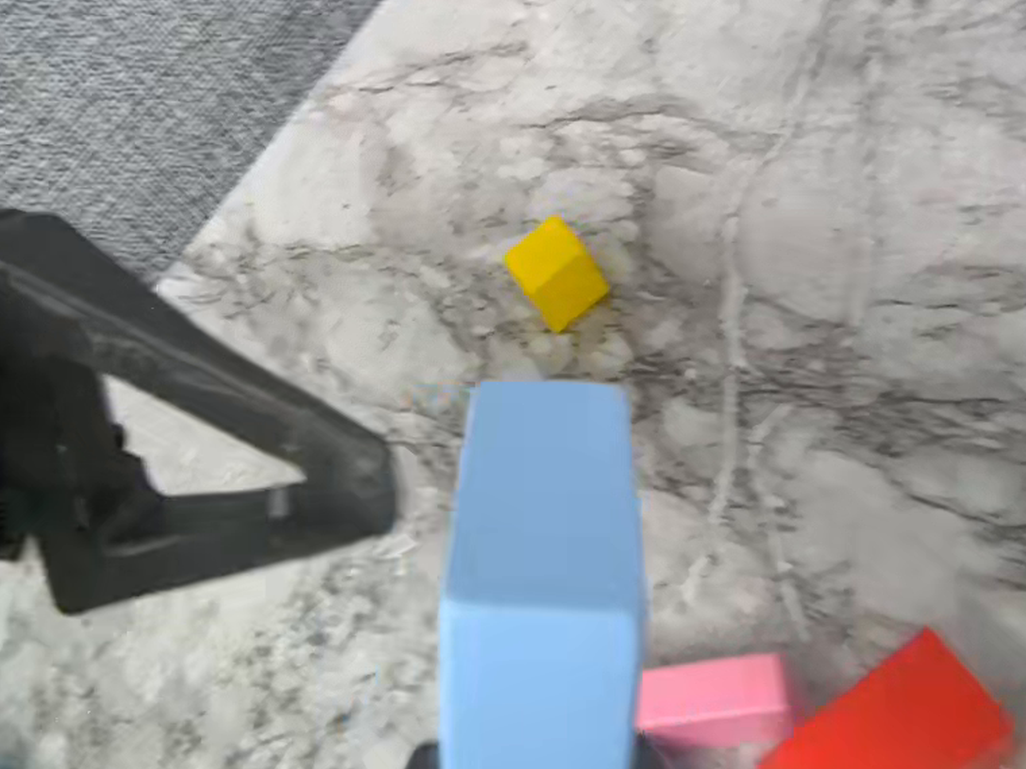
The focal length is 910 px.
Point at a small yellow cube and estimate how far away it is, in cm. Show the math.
Pixel: (556, 269)
Edge pixels: (529, 234), (585, 315)
Span in pixels = √((585 - 529)² + (315 - 234)²) = 98 px
Real span ≈ 4.2 cm
Distance = focal length × real span / span in pixels = 910 × 4.2 / 98 = 39.0 cm
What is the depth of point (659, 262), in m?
0.407
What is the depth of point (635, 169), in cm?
44.9
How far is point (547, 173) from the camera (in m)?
0.479
